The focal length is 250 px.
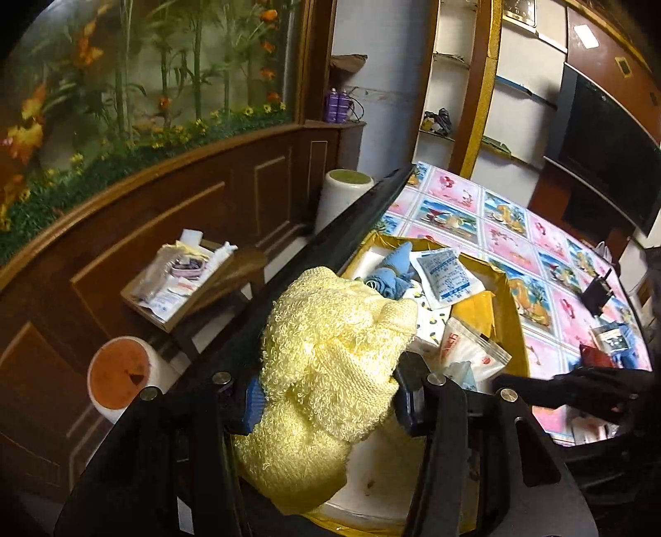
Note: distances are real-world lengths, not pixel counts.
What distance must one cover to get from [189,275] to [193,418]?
0.633 m

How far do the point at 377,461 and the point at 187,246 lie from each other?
72.4 centimetres

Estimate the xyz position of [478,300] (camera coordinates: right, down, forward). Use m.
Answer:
(0.164, 0.032, 0.241)

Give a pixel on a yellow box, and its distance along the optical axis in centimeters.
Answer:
(510, 306), 22.8 centimeters

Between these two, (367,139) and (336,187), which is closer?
(336,187)

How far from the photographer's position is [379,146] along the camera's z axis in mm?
1647

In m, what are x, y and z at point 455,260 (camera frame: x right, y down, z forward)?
(0.138, -0.011, 0.251)

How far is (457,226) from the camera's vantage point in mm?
437

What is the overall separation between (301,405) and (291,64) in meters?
1.431

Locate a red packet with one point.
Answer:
(595, 362)

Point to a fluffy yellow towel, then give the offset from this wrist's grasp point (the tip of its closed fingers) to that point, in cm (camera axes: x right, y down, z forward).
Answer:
(331, 355), offset (0.1, -0.7, -5.1)

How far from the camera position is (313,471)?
68 mm

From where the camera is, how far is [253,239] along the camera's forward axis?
49.48 inches

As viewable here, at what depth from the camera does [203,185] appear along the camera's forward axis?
81.4 centimetres

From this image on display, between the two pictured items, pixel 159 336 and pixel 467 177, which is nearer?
pixel 159 336

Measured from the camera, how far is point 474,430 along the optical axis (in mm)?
61

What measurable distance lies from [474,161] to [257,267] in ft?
4.740

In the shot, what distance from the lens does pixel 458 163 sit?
135.9cm

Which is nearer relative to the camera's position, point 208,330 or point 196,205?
point 196,205

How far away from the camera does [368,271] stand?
290 millimetres
